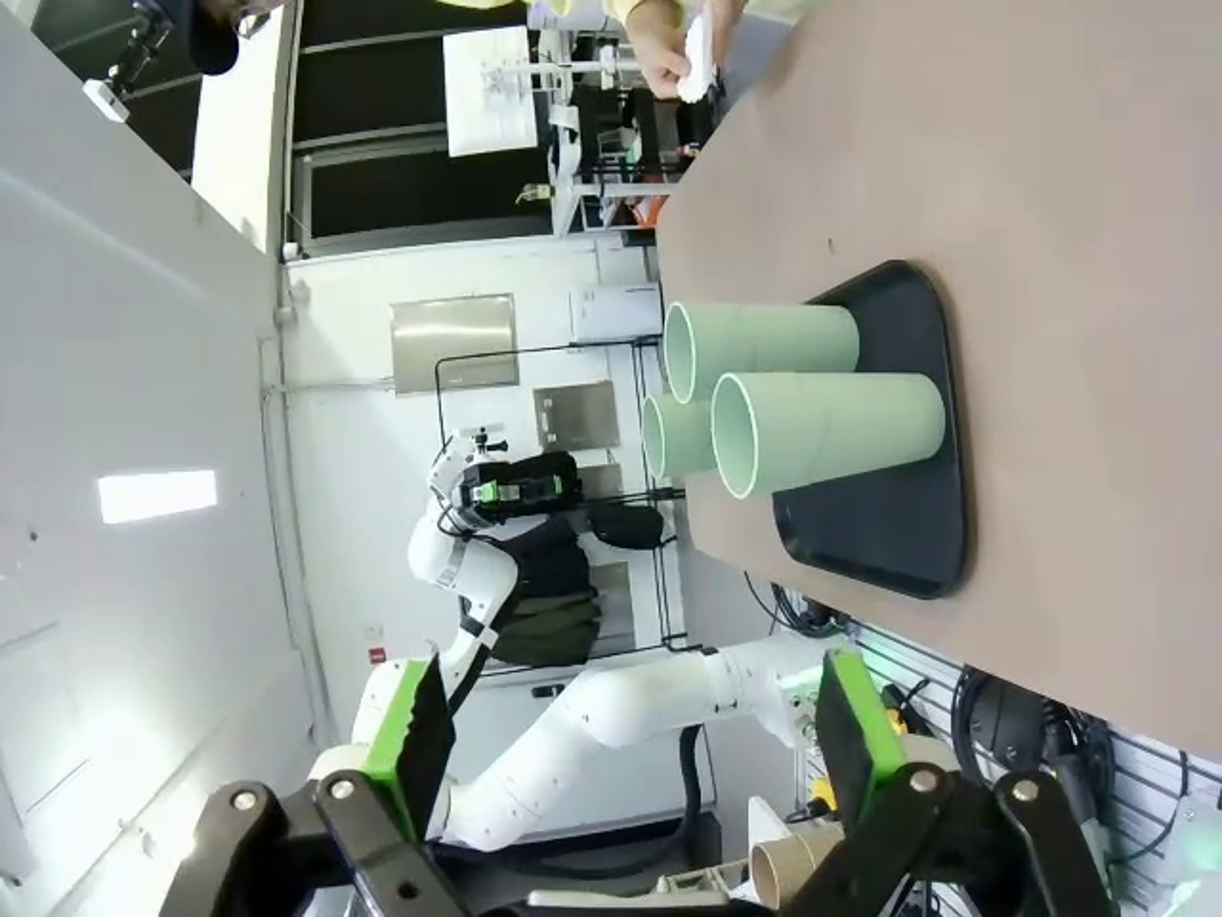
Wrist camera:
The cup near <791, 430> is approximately 74 mm in width.
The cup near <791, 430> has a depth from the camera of 434 mm.
